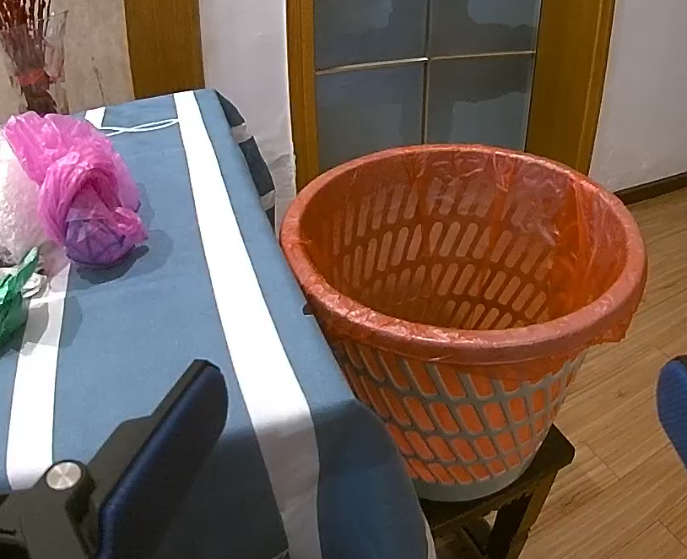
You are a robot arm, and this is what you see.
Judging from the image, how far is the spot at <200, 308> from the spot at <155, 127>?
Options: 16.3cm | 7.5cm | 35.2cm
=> 35.2cm
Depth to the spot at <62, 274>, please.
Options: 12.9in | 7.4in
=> 12.9in
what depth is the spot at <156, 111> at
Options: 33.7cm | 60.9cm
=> 60.9cm
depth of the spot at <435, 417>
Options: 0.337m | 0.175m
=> 0.337m
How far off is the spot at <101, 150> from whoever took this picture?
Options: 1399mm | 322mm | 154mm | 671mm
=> 322mm
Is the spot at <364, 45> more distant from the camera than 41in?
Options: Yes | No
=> Yes
